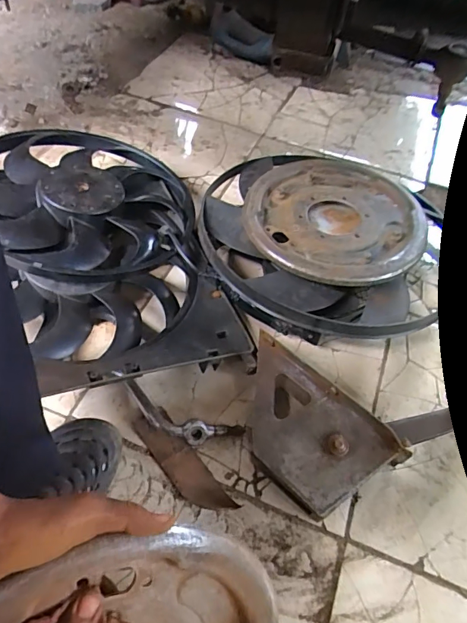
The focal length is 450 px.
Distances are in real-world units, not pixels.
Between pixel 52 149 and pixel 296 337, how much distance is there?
633mm

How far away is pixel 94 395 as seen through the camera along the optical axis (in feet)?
2.110

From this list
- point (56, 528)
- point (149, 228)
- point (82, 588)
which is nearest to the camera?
point (56, 528)

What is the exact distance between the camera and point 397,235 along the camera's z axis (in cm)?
67.9

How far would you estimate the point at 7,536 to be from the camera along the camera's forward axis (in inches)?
11.16

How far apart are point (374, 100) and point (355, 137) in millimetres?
136

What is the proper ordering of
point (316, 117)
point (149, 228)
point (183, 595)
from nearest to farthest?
point (183, 595)
point (149, 228)
point (316, 117)

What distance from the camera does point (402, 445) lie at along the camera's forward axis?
1.754 feet

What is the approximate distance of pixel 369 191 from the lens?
744 mm

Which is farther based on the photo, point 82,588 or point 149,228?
point 149,228

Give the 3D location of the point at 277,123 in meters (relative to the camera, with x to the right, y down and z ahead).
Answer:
(0.098, -0.423, 1.005)

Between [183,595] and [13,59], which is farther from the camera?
[13,59]

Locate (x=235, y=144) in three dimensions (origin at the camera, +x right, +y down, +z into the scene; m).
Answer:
(0.005, -0.364, 0.976)

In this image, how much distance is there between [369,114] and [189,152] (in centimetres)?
43.3

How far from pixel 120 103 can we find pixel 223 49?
30.3 cm

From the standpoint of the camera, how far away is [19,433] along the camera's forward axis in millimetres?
442

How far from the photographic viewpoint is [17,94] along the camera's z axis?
1.037 m

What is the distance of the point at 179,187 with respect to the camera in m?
0.810

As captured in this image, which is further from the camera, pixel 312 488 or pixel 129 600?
pixel 312 488

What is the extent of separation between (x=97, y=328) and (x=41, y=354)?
118mm

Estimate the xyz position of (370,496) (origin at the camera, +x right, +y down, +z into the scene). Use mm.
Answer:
(177, 240, 578)

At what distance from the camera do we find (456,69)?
0.468 m

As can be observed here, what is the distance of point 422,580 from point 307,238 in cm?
47.1
